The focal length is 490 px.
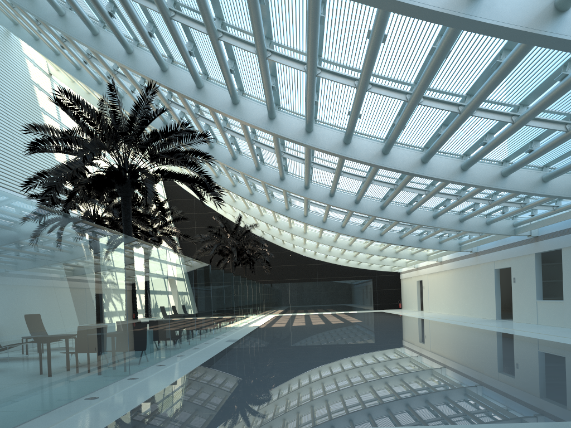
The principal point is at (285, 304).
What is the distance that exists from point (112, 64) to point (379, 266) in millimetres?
30019

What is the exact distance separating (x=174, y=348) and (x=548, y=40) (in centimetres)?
980

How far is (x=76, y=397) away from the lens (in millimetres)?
6921

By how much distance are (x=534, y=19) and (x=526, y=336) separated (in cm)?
1022

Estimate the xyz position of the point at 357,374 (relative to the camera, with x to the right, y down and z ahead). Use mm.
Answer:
(1259, 1218, 8477)

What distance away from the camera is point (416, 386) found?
7.15m

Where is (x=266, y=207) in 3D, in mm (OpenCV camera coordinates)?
(-946, -4766, 23917)

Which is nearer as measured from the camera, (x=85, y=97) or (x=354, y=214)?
(x=354, y=214)

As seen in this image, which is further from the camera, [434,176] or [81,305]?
[434,176]

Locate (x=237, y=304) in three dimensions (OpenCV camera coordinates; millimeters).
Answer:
(-2403, -21, 24507)

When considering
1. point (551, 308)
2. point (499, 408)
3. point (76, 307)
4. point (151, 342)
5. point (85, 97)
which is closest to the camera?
point (499, 408)

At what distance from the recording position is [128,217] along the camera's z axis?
12.4 m

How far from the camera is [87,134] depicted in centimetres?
1095

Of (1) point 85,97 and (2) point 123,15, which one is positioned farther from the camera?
(1) point 85,97

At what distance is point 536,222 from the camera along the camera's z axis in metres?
15.9

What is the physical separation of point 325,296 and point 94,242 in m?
34.2

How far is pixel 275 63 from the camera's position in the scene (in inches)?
380

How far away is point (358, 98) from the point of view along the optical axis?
902cm

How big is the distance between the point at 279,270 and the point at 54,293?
36461 millimetres

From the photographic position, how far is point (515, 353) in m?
10.5

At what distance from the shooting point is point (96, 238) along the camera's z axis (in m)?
7.81

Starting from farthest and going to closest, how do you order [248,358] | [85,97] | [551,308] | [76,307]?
[85,97] > [551,308] > [248,358] > [76,307]

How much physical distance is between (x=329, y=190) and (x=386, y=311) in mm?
23081
